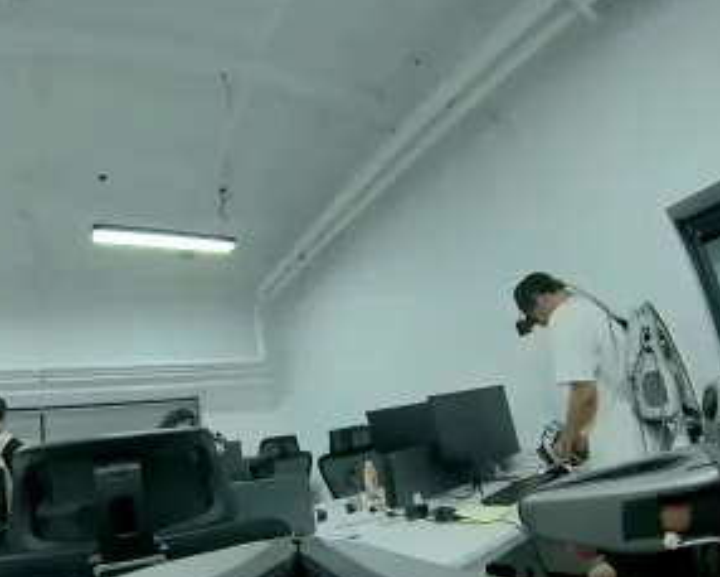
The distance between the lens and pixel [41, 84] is 187.2 centimetres.
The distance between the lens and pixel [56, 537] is 34.0 centimetres.
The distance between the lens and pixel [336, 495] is 203.9 centimetres.
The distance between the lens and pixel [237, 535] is 45.4 centimetres.
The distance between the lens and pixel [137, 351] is 348.1 centimetres.
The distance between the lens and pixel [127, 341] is 345.4 centimetres.
